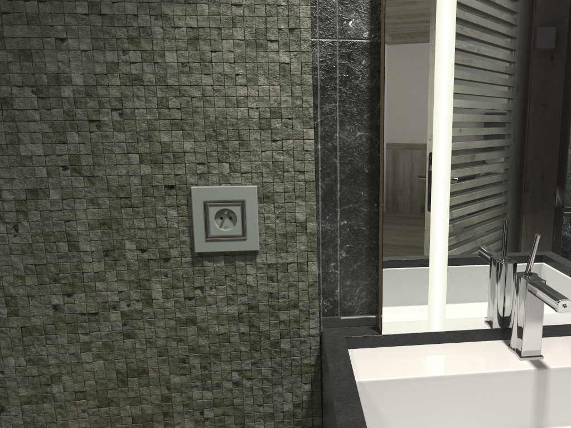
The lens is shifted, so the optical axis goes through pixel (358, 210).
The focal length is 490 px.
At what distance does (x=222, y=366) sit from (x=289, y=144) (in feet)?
1.57

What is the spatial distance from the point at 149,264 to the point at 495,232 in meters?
0.69

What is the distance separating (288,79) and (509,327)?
0.68 metres

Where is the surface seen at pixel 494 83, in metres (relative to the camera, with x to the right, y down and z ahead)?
(0.26, -0.24, 0.93)

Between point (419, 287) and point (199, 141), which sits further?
point (419, 287)

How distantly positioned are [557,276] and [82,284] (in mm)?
950

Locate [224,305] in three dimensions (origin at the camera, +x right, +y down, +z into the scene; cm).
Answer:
(-27, 19, 98)

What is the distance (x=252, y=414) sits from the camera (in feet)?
3.38

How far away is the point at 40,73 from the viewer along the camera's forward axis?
0.86m

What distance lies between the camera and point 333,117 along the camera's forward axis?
947 millimetres

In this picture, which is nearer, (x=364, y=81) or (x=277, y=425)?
(x=364, y=81)

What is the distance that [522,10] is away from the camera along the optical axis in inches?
35.9

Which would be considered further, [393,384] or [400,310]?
[400,310]

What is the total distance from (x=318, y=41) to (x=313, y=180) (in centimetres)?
26

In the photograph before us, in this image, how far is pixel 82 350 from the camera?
96 centimetres

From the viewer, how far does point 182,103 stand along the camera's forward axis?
90cm

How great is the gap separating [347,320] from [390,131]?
403mm

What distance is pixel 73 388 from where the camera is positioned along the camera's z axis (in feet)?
3.19

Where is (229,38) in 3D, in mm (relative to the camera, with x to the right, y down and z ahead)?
(-236, -314, 892)

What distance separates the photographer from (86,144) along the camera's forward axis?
35.1 inches

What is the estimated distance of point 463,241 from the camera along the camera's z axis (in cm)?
98
